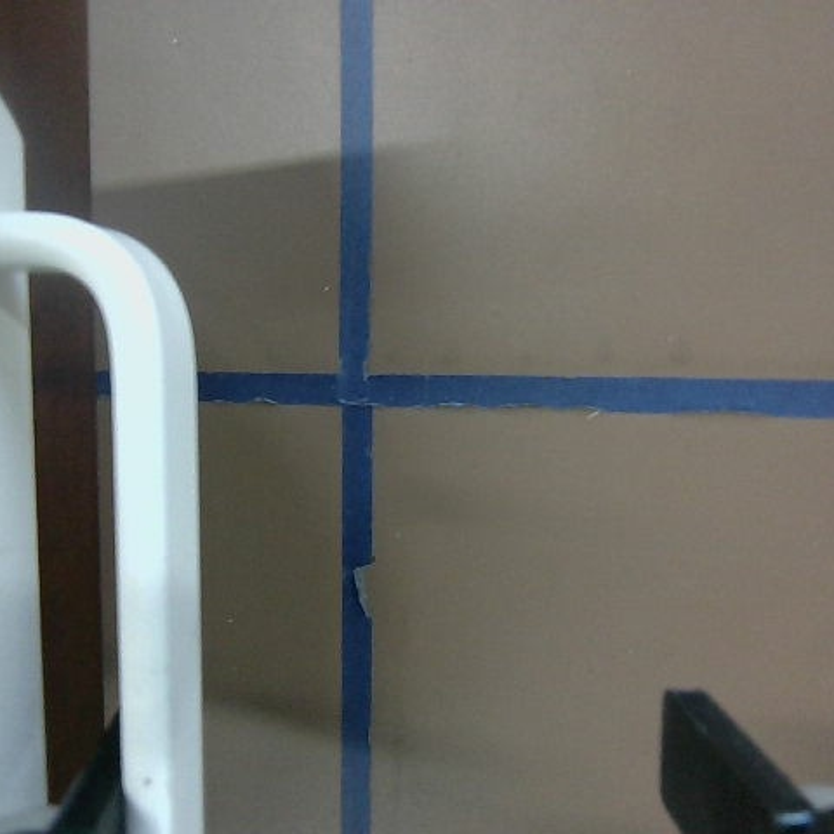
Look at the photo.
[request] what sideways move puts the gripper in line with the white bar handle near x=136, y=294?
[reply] 4.1 centimetres to the left
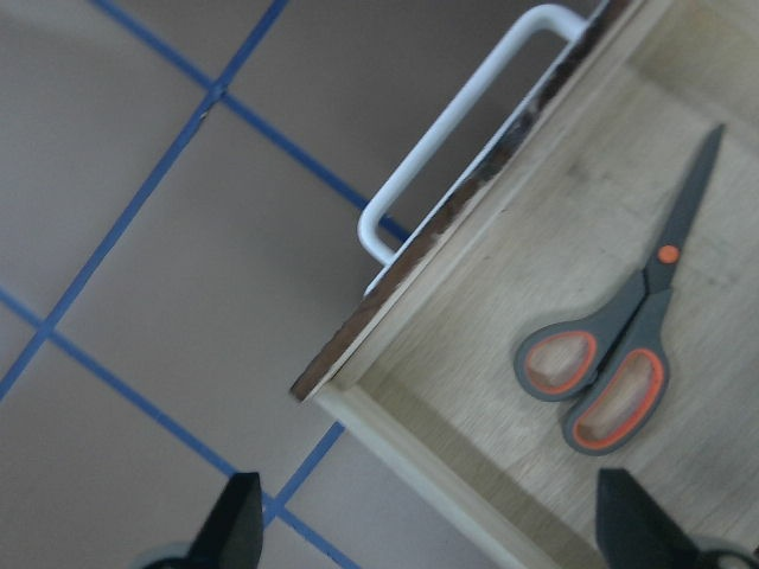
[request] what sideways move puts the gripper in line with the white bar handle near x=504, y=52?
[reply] 5.3 centimetres to the right
